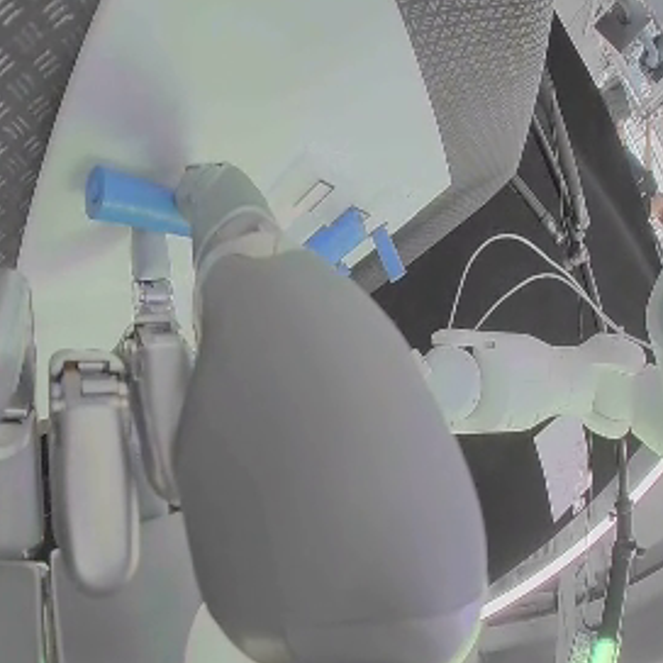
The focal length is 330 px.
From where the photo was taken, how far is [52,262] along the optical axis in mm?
102

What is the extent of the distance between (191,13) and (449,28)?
0.130 m

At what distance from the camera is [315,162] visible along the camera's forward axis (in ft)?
0.540

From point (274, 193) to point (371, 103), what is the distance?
6.2 cm

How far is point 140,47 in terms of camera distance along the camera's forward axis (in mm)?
65

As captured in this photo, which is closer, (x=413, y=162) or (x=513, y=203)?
(x=413, y=162)

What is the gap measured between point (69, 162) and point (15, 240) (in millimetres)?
41

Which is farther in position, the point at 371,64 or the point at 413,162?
the point at 413,162

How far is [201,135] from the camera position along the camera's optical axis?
0.105m

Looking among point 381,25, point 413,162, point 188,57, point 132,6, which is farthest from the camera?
point 413,162

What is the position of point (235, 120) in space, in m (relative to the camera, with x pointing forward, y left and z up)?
(0.110, 0.033, 0.063)

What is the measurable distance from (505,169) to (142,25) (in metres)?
0.561

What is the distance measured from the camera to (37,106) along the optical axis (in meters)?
0.057

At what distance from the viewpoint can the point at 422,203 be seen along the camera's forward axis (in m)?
0.358

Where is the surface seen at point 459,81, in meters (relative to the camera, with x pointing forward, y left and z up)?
(0.188, -0.090, 0.122)

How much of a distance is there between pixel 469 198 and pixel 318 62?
452mm

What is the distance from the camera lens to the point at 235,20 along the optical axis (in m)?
0.078

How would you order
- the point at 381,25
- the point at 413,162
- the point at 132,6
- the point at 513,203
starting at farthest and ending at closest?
the point at 513,203 → the point at 413,162 → the point at 381,25 → the point at 132,6

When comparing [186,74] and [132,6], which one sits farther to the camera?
[186,74]

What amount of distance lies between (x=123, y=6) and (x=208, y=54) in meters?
0.030

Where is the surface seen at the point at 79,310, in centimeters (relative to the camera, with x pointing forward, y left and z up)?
(14.1, 13.3, 0.8)

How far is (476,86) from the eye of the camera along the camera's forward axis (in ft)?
0.671

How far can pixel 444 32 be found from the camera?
5.50 inches
